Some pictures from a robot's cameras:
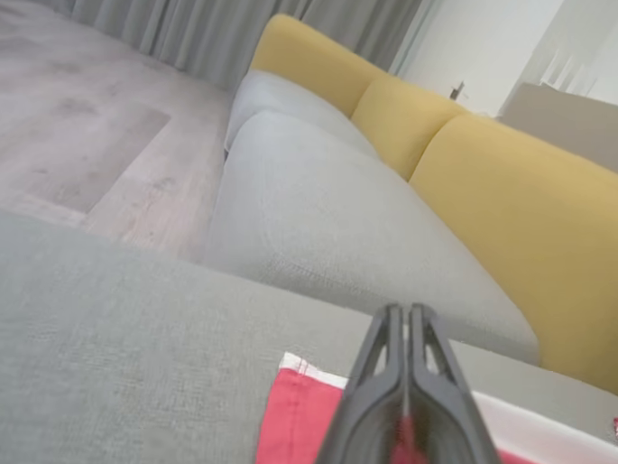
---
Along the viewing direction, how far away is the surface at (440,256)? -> 81 centimeters.
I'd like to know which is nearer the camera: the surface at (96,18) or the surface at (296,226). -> The surface at (296,226).
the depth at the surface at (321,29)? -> 342 centimeters.
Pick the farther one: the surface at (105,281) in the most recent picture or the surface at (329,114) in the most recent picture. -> The surface at (329,114) in the most recent picture.
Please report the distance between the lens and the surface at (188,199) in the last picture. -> 148 centimeters.
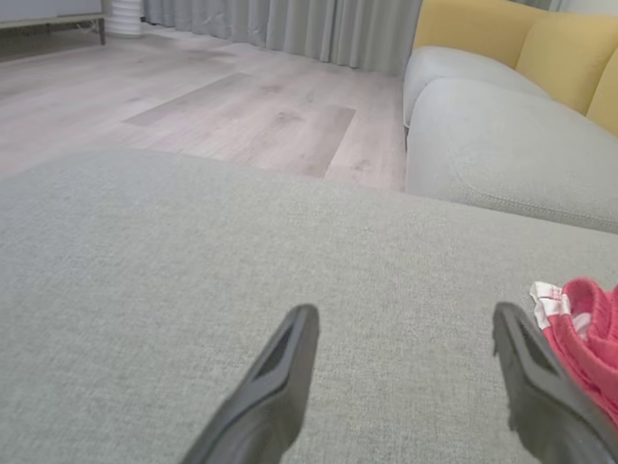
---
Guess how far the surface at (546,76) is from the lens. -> 191 centimeters.
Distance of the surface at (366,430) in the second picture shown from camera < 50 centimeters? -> Yep.
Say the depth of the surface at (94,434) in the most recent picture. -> 20 centimeters.
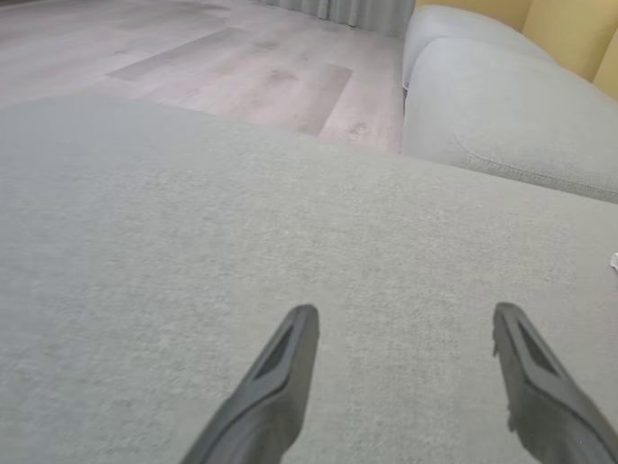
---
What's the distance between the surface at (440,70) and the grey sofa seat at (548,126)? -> 44 centimeters.
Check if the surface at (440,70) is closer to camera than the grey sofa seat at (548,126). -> Nope.
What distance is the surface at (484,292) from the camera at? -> 24 centimeters.
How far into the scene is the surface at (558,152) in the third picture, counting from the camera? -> 61 centimeters.
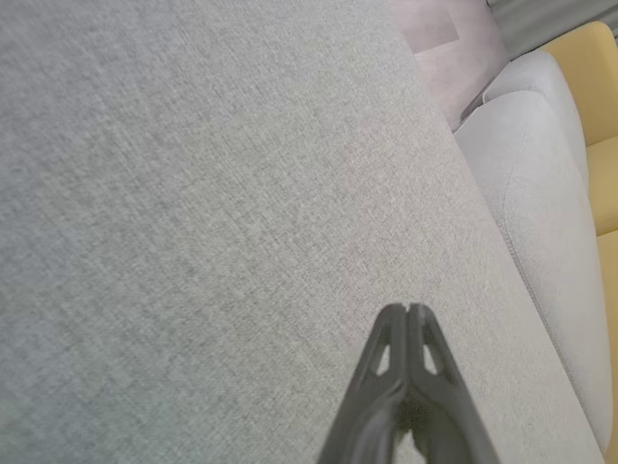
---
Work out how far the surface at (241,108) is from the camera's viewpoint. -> 19 centimeters.
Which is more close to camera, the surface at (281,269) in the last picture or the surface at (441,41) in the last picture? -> The surface at (281,269) in the last picture.
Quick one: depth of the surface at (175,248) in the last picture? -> 15 centimeters.
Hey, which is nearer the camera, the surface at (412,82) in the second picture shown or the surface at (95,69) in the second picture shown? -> The surface at (412,82) in the second picture shown.
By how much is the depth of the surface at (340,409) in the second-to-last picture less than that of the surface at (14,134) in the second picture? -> 130 centimeters.
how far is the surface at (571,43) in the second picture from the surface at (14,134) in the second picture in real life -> 198 centimeters.
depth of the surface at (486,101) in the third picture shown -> 76 centimeters.
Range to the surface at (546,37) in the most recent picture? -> 303 centimeters.
